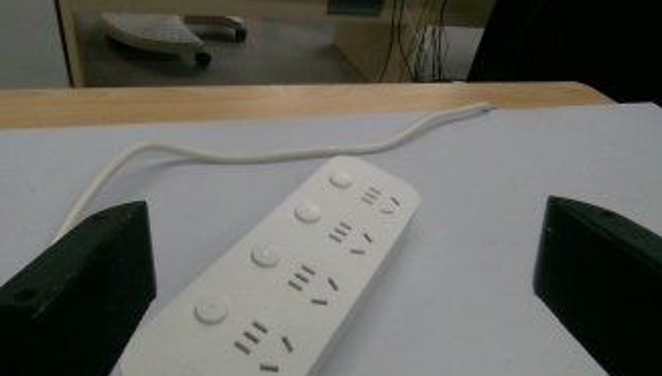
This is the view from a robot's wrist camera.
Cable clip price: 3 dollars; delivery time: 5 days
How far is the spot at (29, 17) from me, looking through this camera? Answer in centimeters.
111.9 cm

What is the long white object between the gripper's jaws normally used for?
It is used to plug in several electrical devices at once.

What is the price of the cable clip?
The cable clip costs 3 dollars.

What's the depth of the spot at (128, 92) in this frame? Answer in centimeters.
40.5 cm

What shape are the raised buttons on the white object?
The raised buttons are round.

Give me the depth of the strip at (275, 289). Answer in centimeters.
21.0 cm

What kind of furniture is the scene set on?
A table with a light covering

